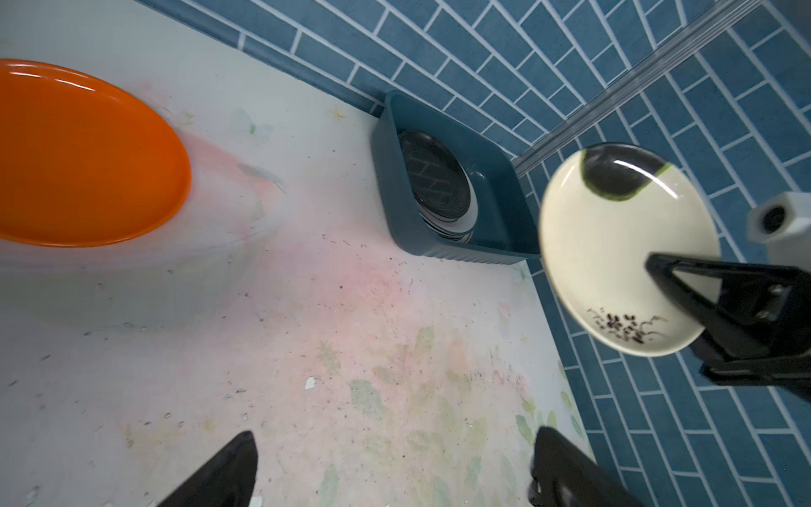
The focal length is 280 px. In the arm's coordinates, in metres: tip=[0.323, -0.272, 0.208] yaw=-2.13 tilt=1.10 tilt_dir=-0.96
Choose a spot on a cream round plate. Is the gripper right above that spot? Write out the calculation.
Cream round plate: pixel (623, 208)
Spot straight below the gripper: (246, 444)
Offset right in the image ≈ 0.186 m
Offset up in the image ≈ 0.149 m
Image right, in the arm's axes = (cos(yaw), sin(yaw)) = (cos(-2.13), sin(-2.13)) = (-0.531, -0.848)
Image up, in the arm's axes = (-sin(yaw), cos(yaw)) = (0.848, -0.531)
Move = offset right × image right + offset up × image up = 0.186 × (-0.531, -0.848) + 0.149 × (0.848, -0.531) = (0.028, -0.237) m
Target = tip + move = (0.323, -0.272) + (0.028, -0.237) = (0.351, -0.509) m
Length of the move = √(0.028² + (-0.237)²) = 0.239 m
Lined up (within 0.02 m)? 0.239 ≥ 0.02, so no
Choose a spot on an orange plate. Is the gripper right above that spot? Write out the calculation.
Orange plate: pixel (94, 159)
Spot straight below the gripper: (246, 444)
Offset right in the image ≈ -0.161 m
Offset up in the image ≈ 0.193 m
Image right, in the arm's axes = (cos(yaw), sin(yaw)) = (cos(-2.13), sin(-2.13)) = (-0.531, -0.848)
Image up, in the arm's axes = (-sin(yaw), cos(yaw)) = (0.848, -0.531)
Move = offset right × image right + offset up × image up = -0.161 × (-0.531, -0.848) + 0.193 × (0.848, -0.531) = (0.249, 0.034) m
Target = tip + move = (0.323, -0.272) + (0.249, 0.034) = (0.572, -0.238) m
Length of the move = √(0.249² + 0.034²) = 0.251 m
Lined up (within 0.02 m)? 0.251 ≥ 0.02, so no
